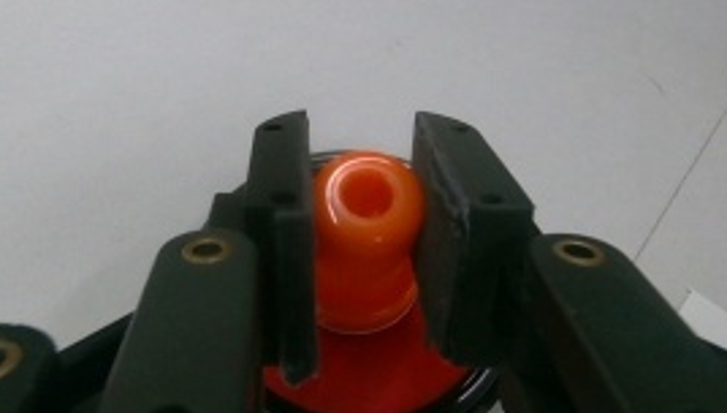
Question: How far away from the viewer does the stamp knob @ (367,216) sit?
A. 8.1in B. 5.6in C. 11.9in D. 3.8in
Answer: D

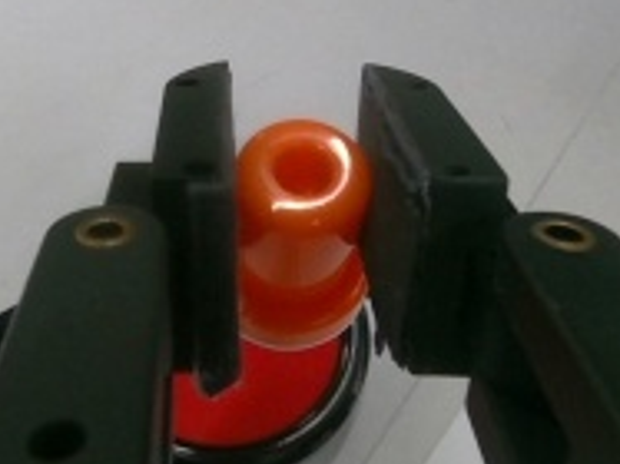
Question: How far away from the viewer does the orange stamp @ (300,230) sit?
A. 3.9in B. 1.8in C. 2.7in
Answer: A

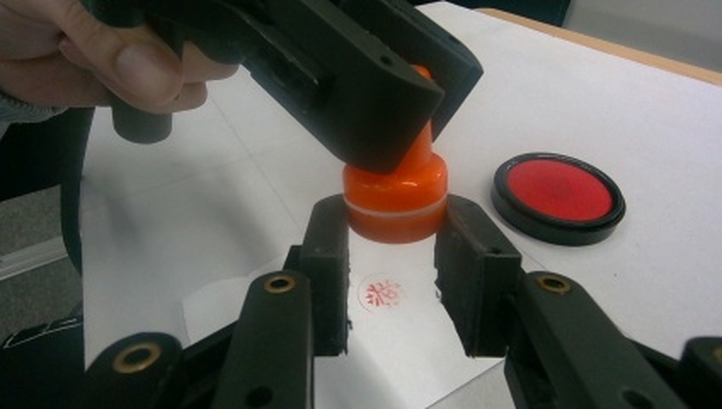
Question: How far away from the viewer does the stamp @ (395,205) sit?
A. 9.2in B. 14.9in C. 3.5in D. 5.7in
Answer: C

